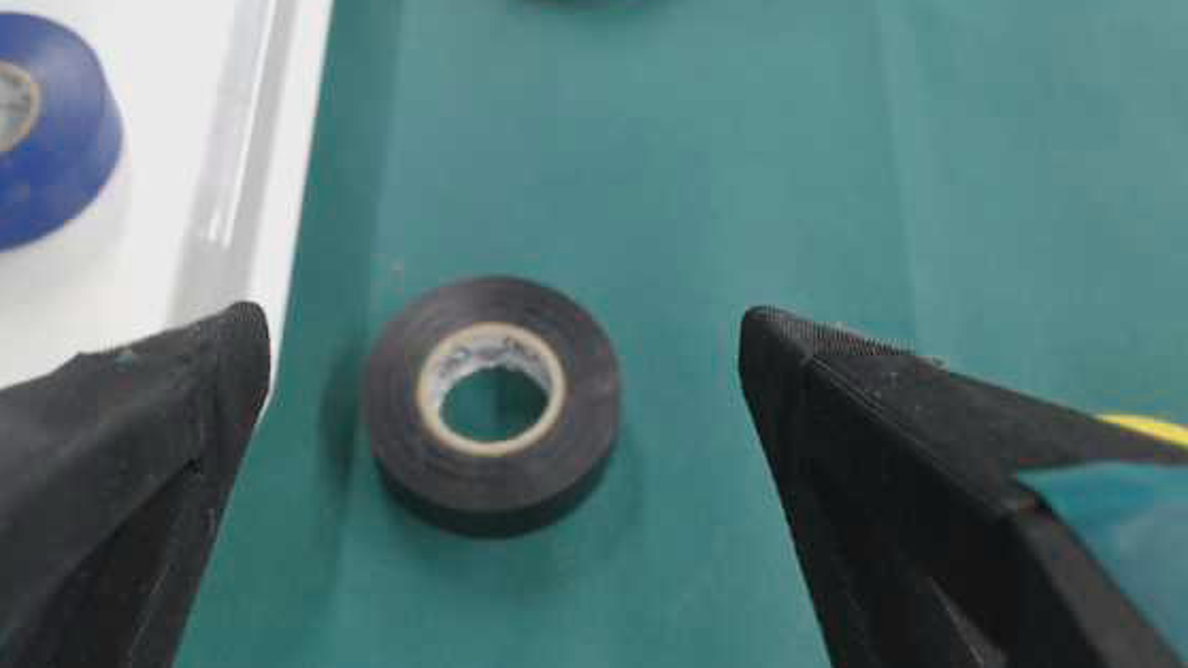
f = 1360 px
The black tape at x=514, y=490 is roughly 6 cm across.
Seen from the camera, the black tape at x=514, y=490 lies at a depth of 33 cm.
